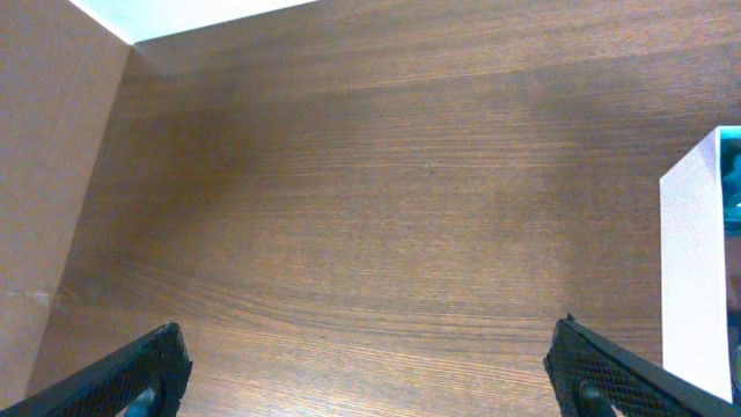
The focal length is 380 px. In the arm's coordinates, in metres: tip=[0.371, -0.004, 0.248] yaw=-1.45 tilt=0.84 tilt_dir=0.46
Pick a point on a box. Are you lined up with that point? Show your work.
Box: at (701, 183)
Spot straight below the gripper: (473, 338)
Error right in the picture ≈ 0.154 m
Error up in the picture ≈ 0.092 m
Picture right, in the arm's axes = (cos(yaw), sin(yaw)) = (cos(-1.45), sin(-1.45)) = (0.121, -0.993)
Picture up, in the arm's axes = (-sin(yaw), cos(yaw)) = (0.993, 0.121)
Move = error right × picture right + error up × picture up = 0.154 × (0.121, -0.993) + 0.092 × (0.993, 0.121) = (0.110, -0.142) m
Target = tip + move = (0.371, -0.004) + (0.110, -0.142) = (0.481, -0.146) m
Distance to move = √(0.110² + (-0.142)²) = 0.180 m
Lined up (within 0.02 m)? 0.180 ≥ 0.02, so no
